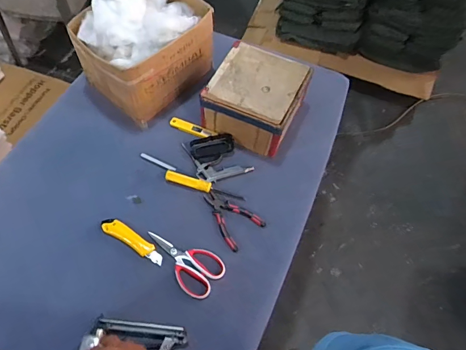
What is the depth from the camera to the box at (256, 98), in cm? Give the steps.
Opposite edges: (282, 56), (238, 144)
Physical size parallel to the image plane ≈ 25.4 cm
Size in the image = √((282 − 238)² + (144 − 56)²) = 98 px
Focal length ≈ 360 px
Distance = focal length × physical size ÷ size in the image = 360 × 25.4 ÷ 98 = 93.3 cm
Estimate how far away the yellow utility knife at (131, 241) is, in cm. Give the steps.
Opposite edges: (102, 221), (162, 259)
Physical size parallel to the image plane ≈ 16.1 cm
Size in the image = √((162 − 102)² + (259 − 221)²) = 71 px
Distance = focal length × physical size ÷ size in the image = 360 × 16.1 ÷ 71 = 81.6 cm
